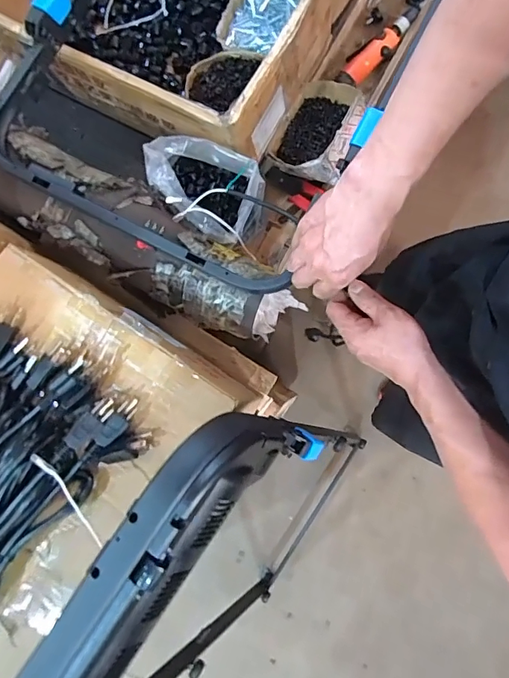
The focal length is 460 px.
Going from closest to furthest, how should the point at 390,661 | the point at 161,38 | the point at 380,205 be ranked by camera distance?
the point at 380,205
the point at 161,38
the point at 390,661

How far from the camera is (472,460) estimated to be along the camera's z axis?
0.430 metres

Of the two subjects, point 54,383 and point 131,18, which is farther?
point 131,18

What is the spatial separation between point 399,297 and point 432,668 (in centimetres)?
108.8

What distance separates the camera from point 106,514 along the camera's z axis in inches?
20.58

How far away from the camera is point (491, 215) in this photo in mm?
1328

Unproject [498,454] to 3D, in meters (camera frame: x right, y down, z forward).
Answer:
(0.227, 0.104, 0.422)

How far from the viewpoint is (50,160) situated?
2.080ft

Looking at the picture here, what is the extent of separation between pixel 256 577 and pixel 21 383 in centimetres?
106.9

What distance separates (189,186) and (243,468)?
0.483 m

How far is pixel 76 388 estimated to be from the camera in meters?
0.507

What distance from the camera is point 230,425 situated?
44.4 cm

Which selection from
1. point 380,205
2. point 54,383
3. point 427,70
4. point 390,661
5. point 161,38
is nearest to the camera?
point 427,70

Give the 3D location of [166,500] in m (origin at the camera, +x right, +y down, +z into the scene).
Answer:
(-0.070, 0.129, 0.400)

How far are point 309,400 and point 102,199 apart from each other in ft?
3.199

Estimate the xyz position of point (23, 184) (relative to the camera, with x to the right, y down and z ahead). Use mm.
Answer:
(-309, -213, 625)

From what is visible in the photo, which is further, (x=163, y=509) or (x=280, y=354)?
(x=280, y=354)

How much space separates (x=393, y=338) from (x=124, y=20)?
80.8 centimetres

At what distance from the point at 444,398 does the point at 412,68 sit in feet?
1.021

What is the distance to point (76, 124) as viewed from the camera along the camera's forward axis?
872mm

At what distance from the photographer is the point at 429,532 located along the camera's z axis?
1.352 metres

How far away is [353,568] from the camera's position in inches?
53.71
